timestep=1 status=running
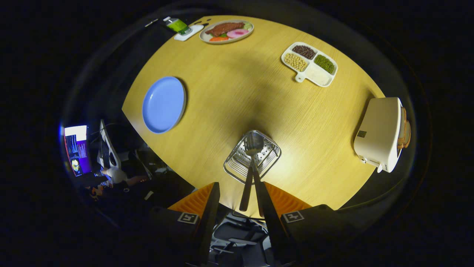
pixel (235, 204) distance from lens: 31.1 cm
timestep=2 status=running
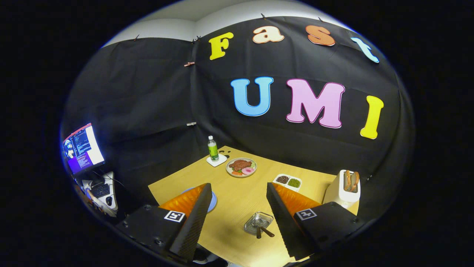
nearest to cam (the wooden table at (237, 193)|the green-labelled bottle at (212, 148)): the wooden table
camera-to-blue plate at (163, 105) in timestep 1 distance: 33.0 cm
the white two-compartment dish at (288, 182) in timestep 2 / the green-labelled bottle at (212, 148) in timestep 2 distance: 54.7 cm
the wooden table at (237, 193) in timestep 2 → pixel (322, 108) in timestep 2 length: 70.3 cm
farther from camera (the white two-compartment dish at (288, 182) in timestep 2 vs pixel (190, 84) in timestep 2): pixel (190, 84) in timestep 2
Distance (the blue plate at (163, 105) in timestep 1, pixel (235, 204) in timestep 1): 42.3 cm
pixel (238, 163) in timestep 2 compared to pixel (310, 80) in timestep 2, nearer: pixel (310, 80) in timestep 2
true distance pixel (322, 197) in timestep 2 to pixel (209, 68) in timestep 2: 134.3 cm
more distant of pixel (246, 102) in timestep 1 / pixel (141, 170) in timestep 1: pixel (141, 170) in timestep 1
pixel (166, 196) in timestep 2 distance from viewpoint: 50.8 cm
